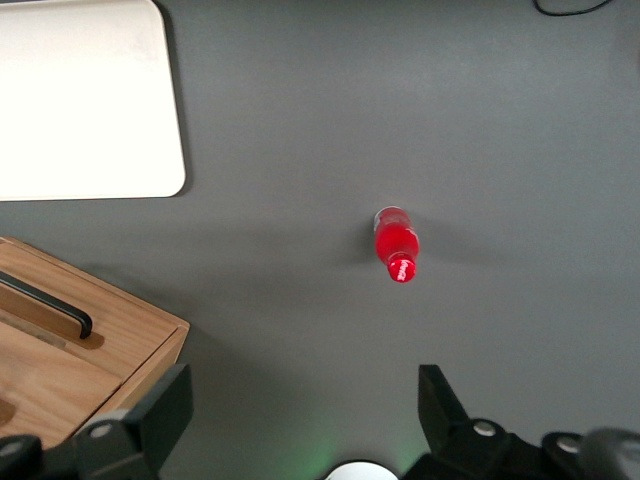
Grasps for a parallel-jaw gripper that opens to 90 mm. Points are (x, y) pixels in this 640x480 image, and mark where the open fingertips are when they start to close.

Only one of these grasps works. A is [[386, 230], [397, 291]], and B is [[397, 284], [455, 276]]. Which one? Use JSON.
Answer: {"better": "A", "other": "slips"}

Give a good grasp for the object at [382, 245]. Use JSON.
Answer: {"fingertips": [[369, 249], [431, 268]]}

